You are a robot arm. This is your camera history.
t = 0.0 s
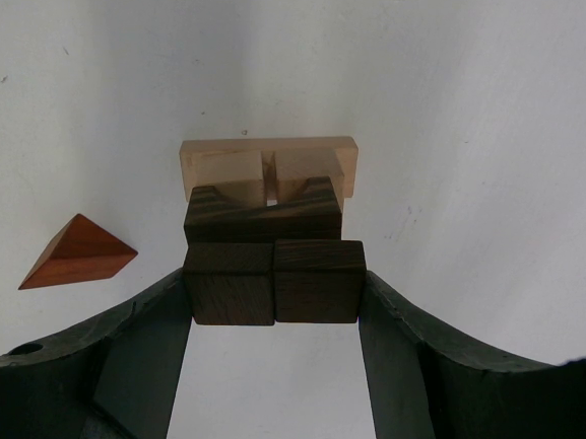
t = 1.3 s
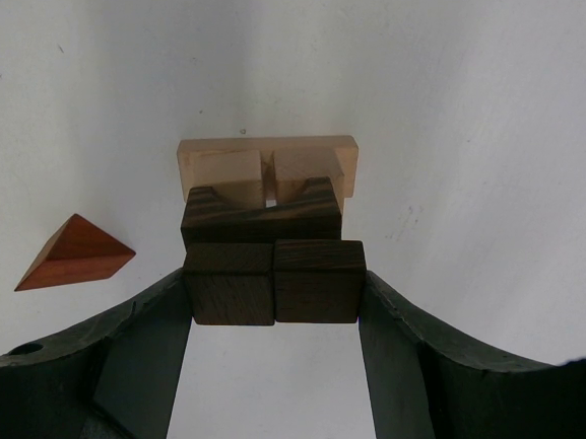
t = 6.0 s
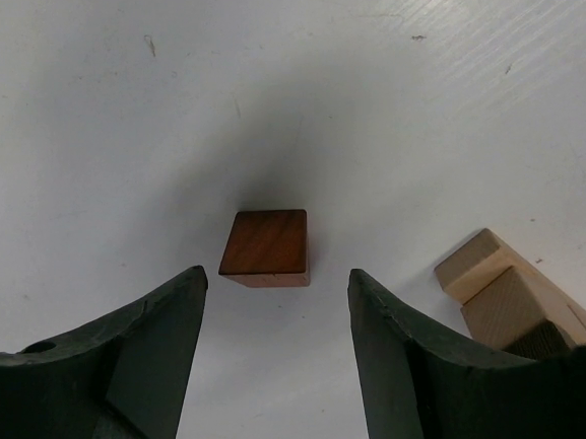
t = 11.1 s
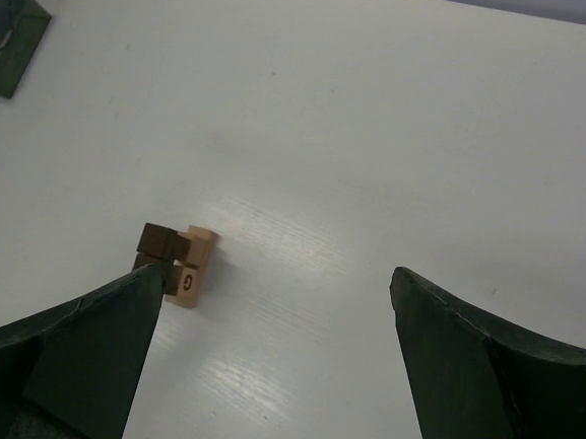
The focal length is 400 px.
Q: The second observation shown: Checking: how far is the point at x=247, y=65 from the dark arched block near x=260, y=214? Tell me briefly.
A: Roughly 0.079 m.
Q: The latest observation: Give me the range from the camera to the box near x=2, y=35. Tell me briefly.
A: 0.654 m from the camera.
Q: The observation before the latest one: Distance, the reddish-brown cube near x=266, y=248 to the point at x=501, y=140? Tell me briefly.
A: Roughly 0.096 m in a straight line.
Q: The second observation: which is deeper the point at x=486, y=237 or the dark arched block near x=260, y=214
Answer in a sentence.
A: The farther one is the point at x=486, y=237.
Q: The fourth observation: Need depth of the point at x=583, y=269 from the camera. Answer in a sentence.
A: It's 0.355 m away.
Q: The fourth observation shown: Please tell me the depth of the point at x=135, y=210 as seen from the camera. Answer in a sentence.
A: The camera is 0.498 m from the point at x=135, y=210.
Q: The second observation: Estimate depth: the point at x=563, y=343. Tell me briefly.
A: Depth: 0.338 m.
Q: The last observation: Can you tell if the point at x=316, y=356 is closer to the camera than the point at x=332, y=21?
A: yes
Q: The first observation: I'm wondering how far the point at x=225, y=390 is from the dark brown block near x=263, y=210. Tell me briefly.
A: Just about 0.238 m.
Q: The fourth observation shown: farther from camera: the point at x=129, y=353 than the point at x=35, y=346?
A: yes
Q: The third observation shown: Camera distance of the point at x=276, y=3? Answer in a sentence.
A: I'd say 0.128 m.
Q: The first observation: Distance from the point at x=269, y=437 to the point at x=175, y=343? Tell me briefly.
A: Around 0.316 m.
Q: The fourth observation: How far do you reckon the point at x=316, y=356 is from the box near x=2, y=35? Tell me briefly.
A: Estimated: 0.719 m.
